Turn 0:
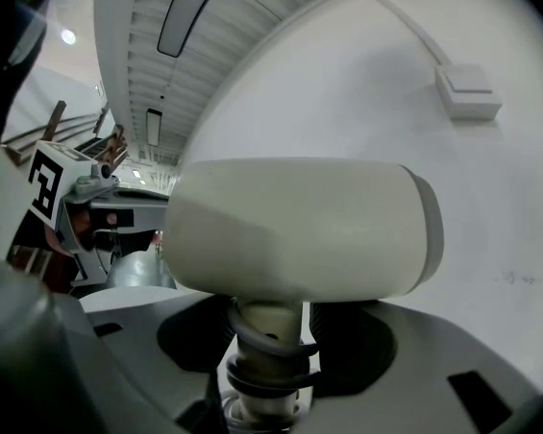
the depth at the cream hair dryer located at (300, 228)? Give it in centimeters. about 5 cm
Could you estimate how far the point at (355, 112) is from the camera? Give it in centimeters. about 22 cm
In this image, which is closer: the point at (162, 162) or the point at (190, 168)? the point at (190, 168)
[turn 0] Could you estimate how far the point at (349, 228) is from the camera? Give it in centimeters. about 5 cm
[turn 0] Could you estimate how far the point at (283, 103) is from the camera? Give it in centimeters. about 38 cm
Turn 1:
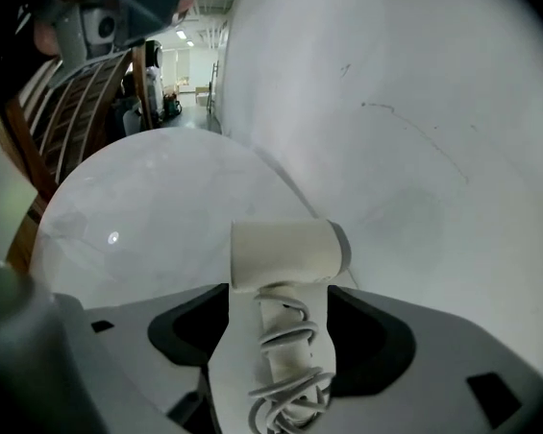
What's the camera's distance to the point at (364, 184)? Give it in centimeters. about 16 cm
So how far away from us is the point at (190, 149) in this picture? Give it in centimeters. about 31 cm
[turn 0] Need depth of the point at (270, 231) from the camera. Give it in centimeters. about 5 cm
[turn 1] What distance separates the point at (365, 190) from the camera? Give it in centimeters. about 16 cm
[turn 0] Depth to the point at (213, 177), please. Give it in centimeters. about 6 cm
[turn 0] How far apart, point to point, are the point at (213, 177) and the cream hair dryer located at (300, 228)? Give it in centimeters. about 4 cm
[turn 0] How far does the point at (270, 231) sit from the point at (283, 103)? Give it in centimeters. about 49 cm
